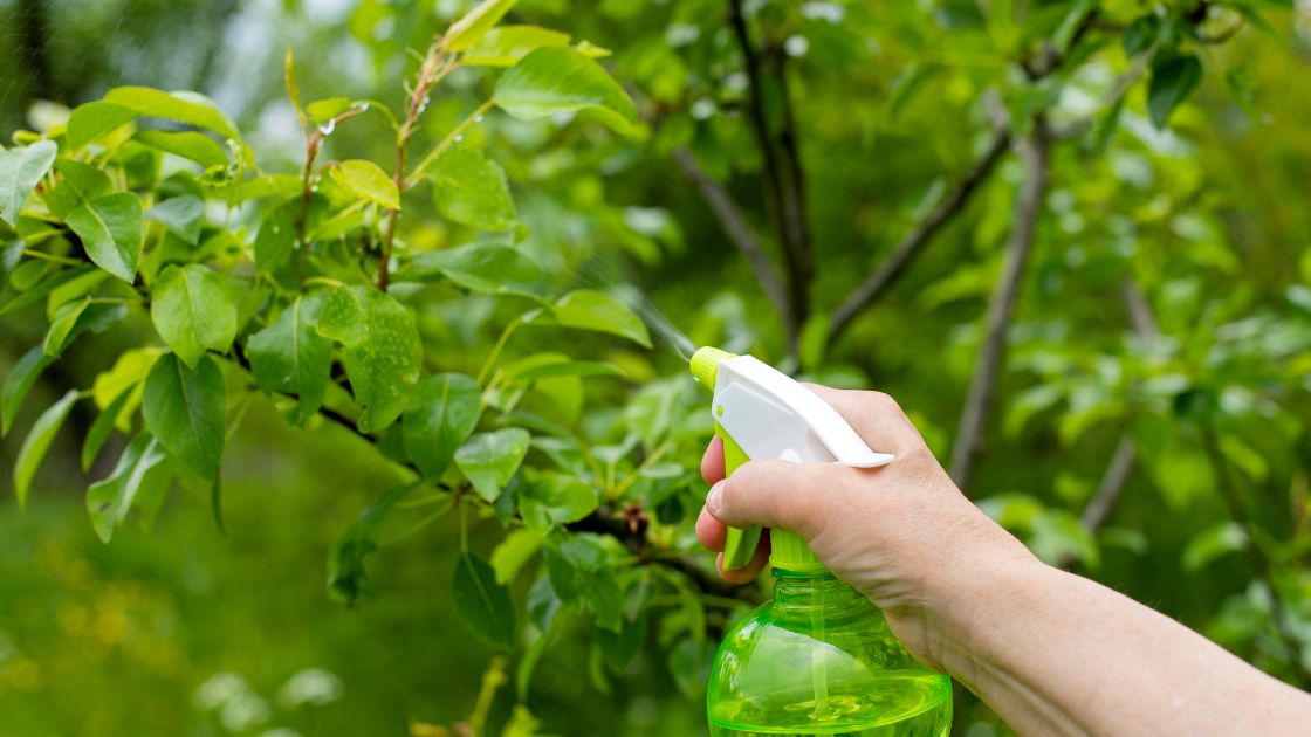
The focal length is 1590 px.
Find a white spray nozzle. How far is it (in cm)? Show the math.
Position in the image: (784, 418)
Endpoints: (714, 381), (885, 465)
Apparent size = √((885 - 714)² + (465 - 381)²) = 191 px
Real size ≈ 7.2 cm
Distance = focal length · real size / apparent size = 1590 · 7.2 / 191 = 59.9 cm
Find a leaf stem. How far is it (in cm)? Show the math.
Position in the image: (402, 144)
Endpoints: (378, 286), (438, 40)
Apparent size = √((438 - 378)² + (286 - 40)²) = 253 px
Real size ≈ 10.8 cm
Distance = focal length · real size / apparent size = 1590 · 10.8 / 253 = 67.9 cm
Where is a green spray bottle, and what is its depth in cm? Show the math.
Position in the image: (809, 605)
Endpoints: (746, 356), (841, 734)
Apparent size = √((841 - 746)² + (734 - 356)²) = 390 px
Real size ≈ 15.0 cm
Distance = focal length · real size / apparent size = 1590 · 15.0 / 390 = 61.2 cm
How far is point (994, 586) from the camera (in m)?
0.571
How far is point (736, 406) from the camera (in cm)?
61.6
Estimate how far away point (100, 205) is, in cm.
63.0
